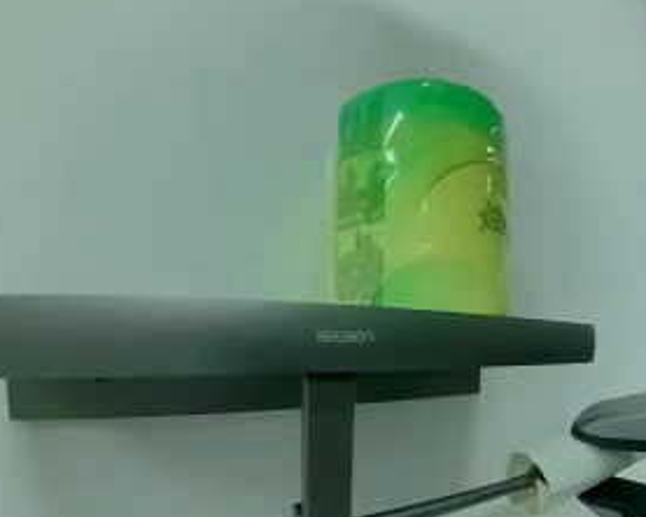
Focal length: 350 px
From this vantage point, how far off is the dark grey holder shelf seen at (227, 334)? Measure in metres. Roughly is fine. 0.09 metres
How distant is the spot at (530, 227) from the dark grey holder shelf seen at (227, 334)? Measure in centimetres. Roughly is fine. 26 centimetres
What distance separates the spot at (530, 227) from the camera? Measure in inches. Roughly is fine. 10 inches
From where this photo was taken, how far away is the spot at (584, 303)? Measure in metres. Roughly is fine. 0.27 metres
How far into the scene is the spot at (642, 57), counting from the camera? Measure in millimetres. 467 millimetres
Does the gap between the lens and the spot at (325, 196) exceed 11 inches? No
